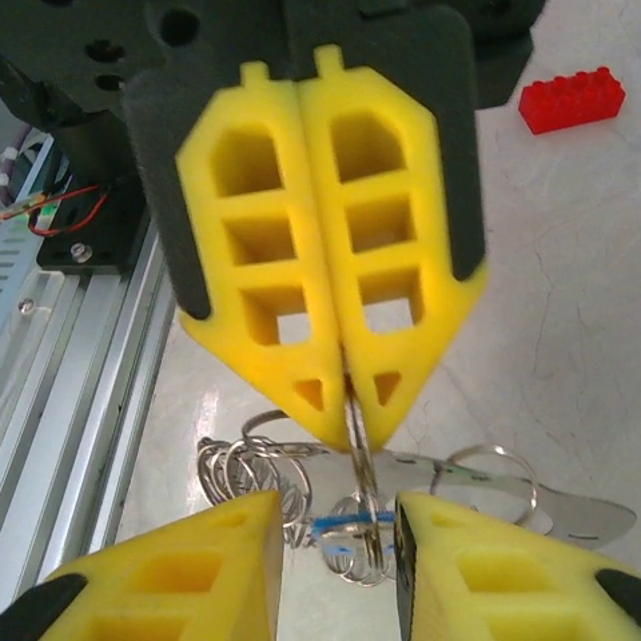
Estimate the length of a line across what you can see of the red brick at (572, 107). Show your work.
Real size ≈ 3.6 cm
Endpoints: (566, 76), (577, 126)
Size in pixels = √((577 - 566)² + (126 - 76)²) = 51 px
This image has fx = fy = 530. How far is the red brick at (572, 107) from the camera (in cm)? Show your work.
Depth = focal length · real size / size in pixels = 530 · 3.6 / 51 = 37.4 cm
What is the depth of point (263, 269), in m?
0.085
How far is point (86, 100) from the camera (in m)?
0.103
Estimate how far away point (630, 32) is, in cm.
42.6
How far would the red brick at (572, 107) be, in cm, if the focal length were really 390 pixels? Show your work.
Depth = focal length · real size / size in pixels = 390 · 3.6 / 51 = 27.5 cm
